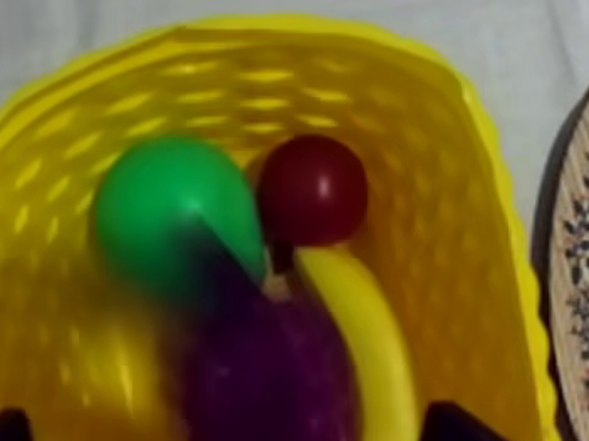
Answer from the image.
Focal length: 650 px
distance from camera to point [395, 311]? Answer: 27.2 centimetres
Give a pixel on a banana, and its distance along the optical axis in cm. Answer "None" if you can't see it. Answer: [375, 356], 26.1 centimetres
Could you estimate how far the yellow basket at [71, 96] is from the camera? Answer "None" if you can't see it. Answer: 21.0 centimetres
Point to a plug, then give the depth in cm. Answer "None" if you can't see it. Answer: None
